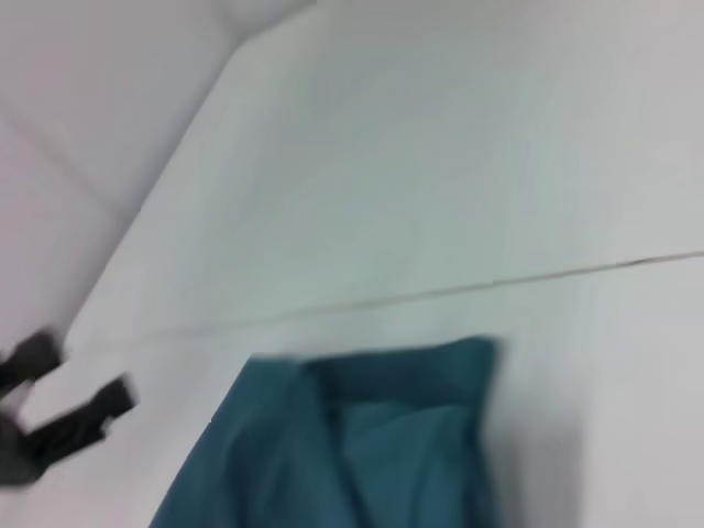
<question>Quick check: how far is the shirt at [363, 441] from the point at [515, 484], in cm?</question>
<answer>8.5cm.</answer>
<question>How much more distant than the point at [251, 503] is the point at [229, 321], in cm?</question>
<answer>20.1cm.</answer>
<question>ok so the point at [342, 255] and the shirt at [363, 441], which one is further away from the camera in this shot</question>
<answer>The point at [342, 255].</answer>
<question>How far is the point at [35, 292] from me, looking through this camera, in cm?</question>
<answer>84.7cm.</answer>
